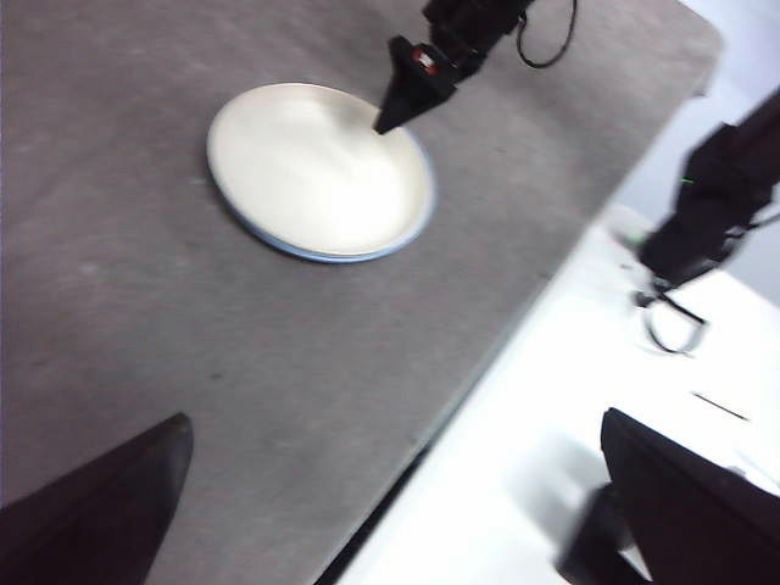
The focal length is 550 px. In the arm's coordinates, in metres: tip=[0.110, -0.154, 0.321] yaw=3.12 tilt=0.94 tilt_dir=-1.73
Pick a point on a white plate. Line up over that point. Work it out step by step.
White plate: at (319, 171)
Spot straight below the gripper: (321, 575)
Offset right in the picture ≈ -0.029 m
Offset up in the picture ≈ 0.347 m
Picture right, in the arm's axes = (cos(yaw), sin(yaw)) = (cos(3.12), sin(3.12)) = (-1.000, 0.022)
Picture up, in the arm's axes = (-sin(yaw), cos(yaw)) = (-0.022, -1.000)
Move = offset right × picture right + offset up × picture up = -0.029 × (-1.000, 0.022) + 0.347 × (-0.022, -1.000) = (0.021, -0.348) m
New position = tip + move = (0.110, -0.154) + (0.021, -0.348) = (0.131, -0.502) m
Distance to move = √(0.021² + (-0.348)²) = 0.349 m
Already lined up (within 0.02 m)? 0.349 ≥ 0.02, so no
